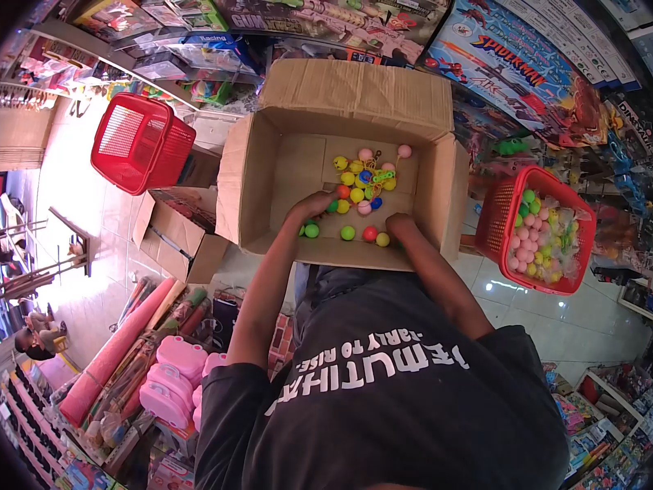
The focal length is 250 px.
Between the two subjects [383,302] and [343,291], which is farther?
[343,291]

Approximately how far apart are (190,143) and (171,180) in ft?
0.467

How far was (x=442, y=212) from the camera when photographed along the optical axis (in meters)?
0.468

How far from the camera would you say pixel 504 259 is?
18.45 inches

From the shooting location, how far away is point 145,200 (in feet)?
3.268

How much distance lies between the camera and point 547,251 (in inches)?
20.14

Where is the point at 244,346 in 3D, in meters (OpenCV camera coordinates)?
(-0.110, 0.134, 0.302)

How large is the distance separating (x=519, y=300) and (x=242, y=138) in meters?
1.951

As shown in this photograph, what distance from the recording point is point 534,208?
508 mm

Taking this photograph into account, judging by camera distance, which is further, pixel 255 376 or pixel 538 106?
pixel 538 106

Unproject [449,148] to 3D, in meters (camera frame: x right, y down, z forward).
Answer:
(0.244, -0.195, 0.436)

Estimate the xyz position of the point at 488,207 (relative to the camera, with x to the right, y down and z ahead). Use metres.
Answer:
(0.457, -0.108, 0.601)

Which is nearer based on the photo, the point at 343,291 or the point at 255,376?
the point at 255,376

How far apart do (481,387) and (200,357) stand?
3.537 feet

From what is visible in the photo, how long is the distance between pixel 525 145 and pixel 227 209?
919 mm

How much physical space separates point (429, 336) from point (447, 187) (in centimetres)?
32.2

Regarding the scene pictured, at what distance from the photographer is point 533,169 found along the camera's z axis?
42.9cm

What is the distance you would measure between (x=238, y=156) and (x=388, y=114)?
0.301m

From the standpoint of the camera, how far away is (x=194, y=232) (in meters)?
1.017

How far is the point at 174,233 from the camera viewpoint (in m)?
1.039

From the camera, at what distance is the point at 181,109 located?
3.932 feet
